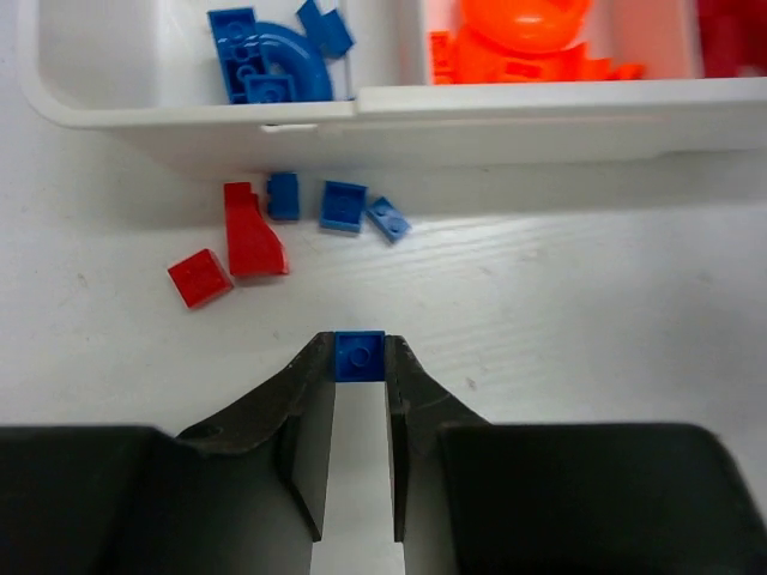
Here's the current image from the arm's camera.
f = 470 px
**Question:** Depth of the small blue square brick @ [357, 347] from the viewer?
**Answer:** 14.5 cm

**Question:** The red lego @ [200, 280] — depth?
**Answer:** 16.5 cm

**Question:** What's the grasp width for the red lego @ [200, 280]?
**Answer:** 1.7 cm

